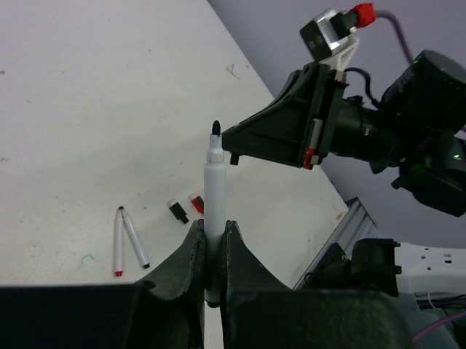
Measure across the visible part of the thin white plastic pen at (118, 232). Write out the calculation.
True size ~ 8.5 cm
Endpoints: (118, 209), (118, 276)
Apparent size = 276 - 209 = 67 px
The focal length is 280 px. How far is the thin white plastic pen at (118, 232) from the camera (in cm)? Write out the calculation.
Depth = focal length * true size / apparent size = 280 * 8.5 / 67 = 35.5 cm
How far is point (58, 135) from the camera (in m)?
0.367
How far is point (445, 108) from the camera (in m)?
0.249
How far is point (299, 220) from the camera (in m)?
0.584
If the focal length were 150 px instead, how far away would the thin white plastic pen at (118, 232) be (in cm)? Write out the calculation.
Depth = focal length * true size / apparent size = 150 * 8.5 / 67 = 19.0 cm
